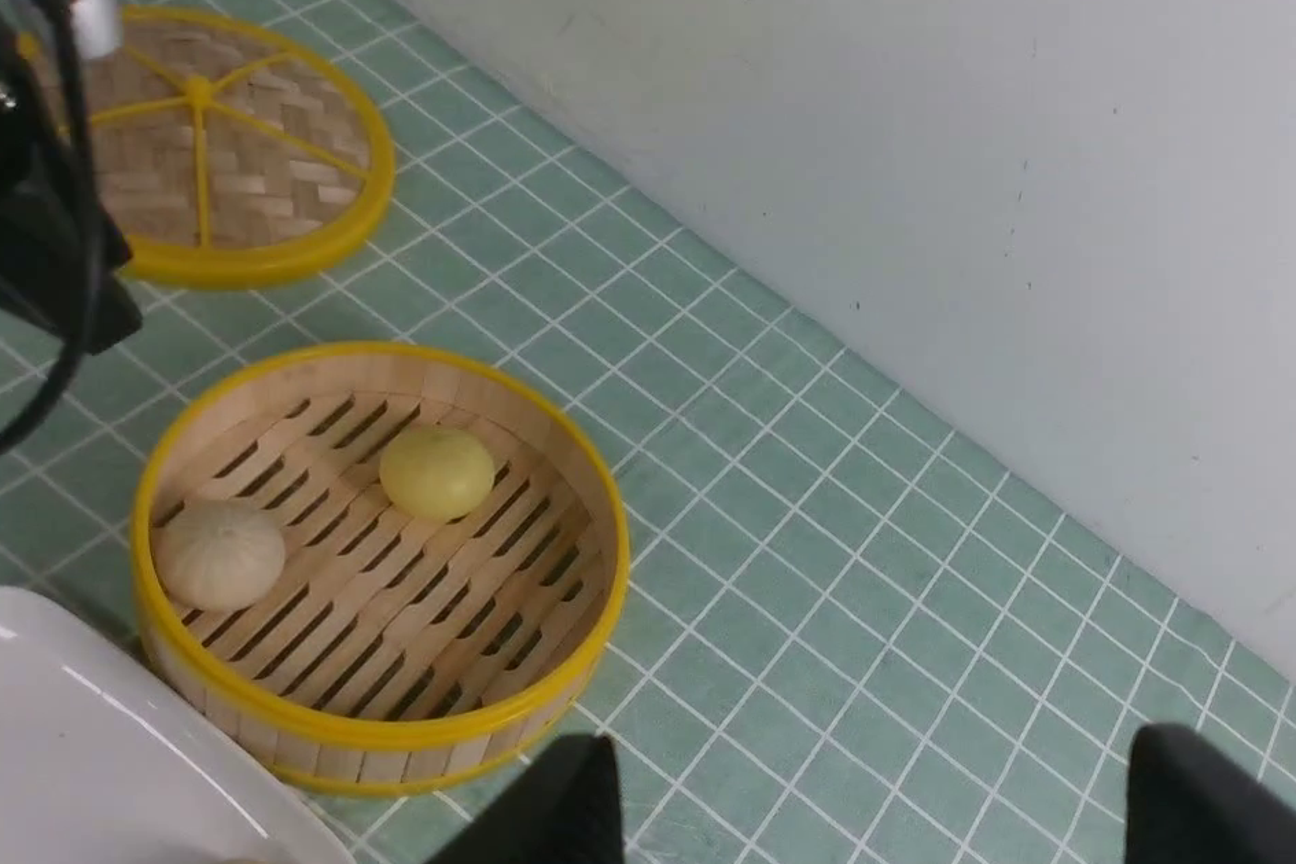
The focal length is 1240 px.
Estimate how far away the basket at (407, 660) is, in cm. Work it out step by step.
True size ≈ 23.1 cm
Edge pixels: (229, 734), (521, 385)
Apparent size = √((521 − 229)² + (734 − 385)²) = 455 px
Distance from the camera = focal length × true size / apparent size = 1240 × 23.1 / 455 = 63.0 cm
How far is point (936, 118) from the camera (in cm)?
75.7
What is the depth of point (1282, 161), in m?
0.66
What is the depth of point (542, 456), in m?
0.69
